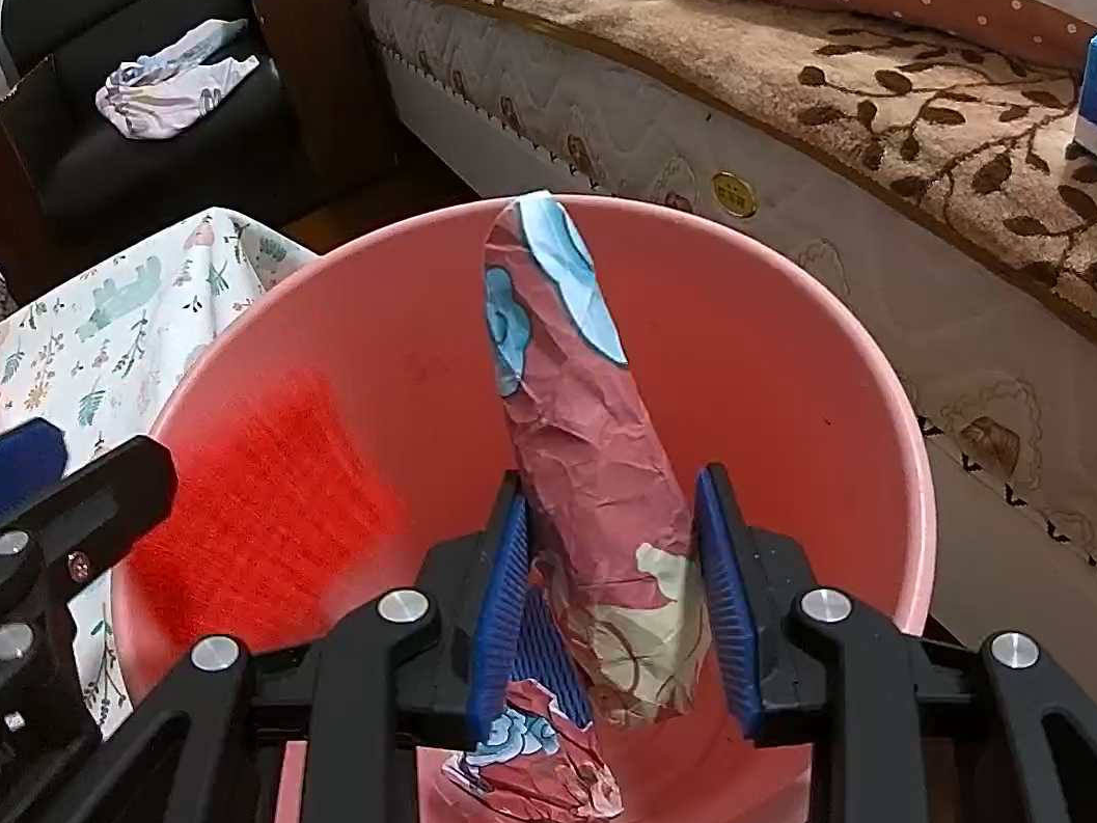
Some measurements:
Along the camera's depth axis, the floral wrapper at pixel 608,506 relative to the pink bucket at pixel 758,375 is closer.
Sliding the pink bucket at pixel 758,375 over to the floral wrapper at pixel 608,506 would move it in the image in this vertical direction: down.
